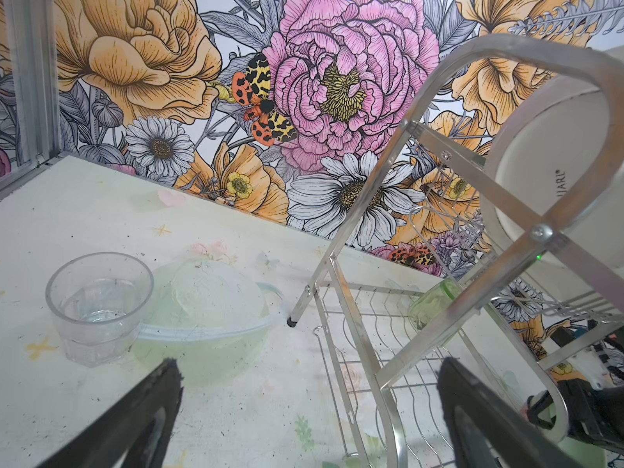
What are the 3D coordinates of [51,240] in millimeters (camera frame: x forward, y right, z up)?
(359, -358, -9)

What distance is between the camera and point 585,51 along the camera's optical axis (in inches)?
5.84

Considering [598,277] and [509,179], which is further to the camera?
[509,179]

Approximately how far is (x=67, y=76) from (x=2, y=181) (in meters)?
0.20

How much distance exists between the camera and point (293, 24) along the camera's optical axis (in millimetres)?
438

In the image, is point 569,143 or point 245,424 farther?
point 245,424

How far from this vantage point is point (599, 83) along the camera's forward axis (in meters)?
0.14

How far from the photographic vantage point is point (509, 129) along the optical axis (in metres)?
0.27

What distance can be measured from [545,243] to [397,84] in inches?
17.78

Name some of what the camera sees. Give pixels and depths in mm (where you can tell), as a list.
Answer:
- clear glass (100, 308)
- pale green bowl (205, 324): 374 mm

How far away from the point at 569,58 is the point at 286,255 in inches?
18.71

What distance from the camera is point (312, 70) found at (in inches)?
18.90

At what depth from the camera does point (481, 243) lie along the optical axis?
0.79 meters

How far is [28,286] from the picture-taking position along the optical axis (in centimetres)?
31.0

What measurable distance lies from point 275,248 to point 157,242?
21.8 centimetres

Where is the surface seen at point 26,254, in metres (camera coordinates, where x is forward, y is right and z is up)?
(0.333, -0.364, -0.025)

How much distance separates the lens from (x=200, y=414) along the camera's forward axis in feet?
0.98

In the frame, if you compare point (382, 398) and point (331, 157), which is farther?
point (331, 157)
